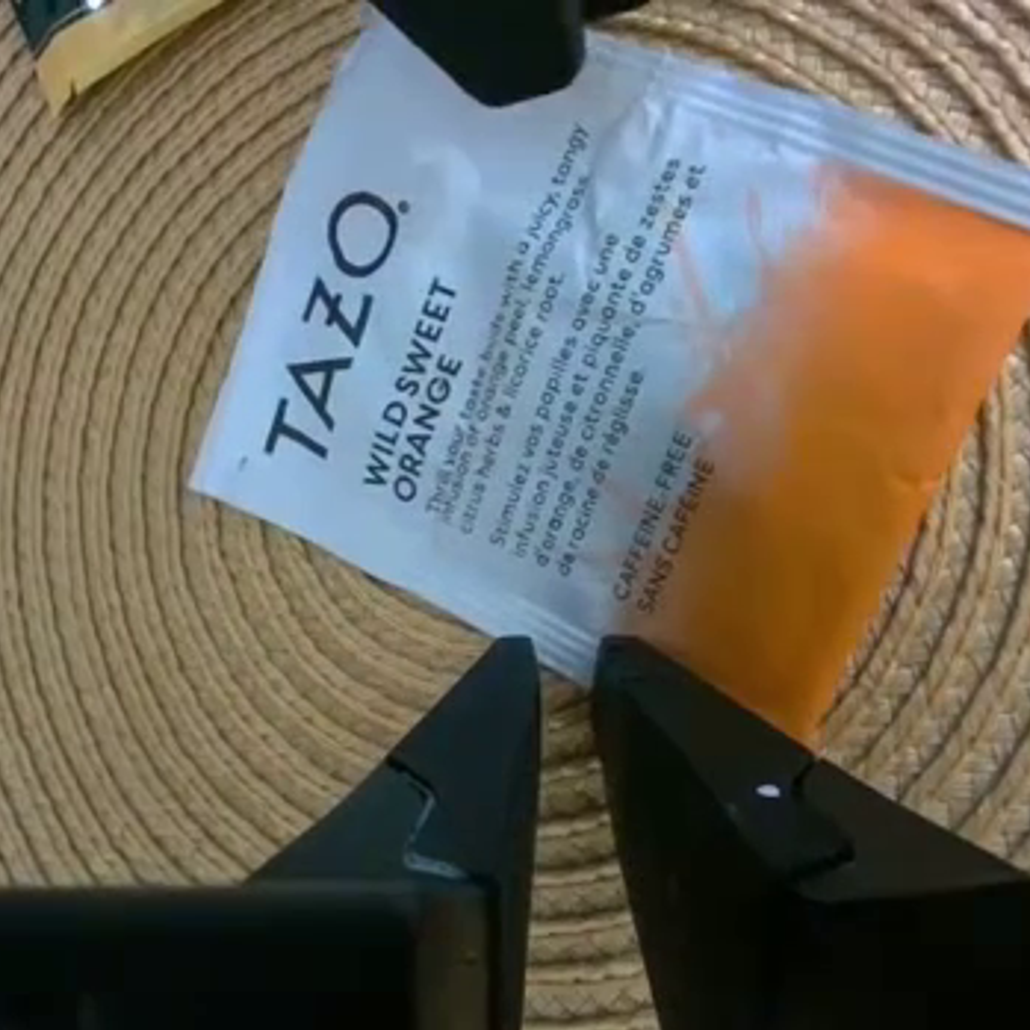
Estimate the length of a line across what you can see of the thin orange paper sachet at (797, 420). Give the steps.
True span ≈ 2.4 cm
Opposite edges: (711, 375), (933, 492)
Apparent span = √((933 - 711)² + (492 - 375)²) = 251 px
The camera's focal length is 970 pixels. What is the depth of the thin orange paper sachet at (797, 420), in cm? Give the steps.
Depth = focal length × true span / apparent span = 970 × 2.4 / 251 = 9.3 cm
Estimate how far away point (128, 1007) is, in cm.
3.5
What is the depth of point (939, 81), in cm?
9.8
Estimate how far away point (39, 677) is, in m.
0.12
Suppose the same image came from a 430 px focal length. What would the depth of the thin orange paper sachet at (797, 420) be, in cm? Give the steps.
Depth = focal length × true span / apparent span = 430 × 2.4 / 251 = 4.1 cm
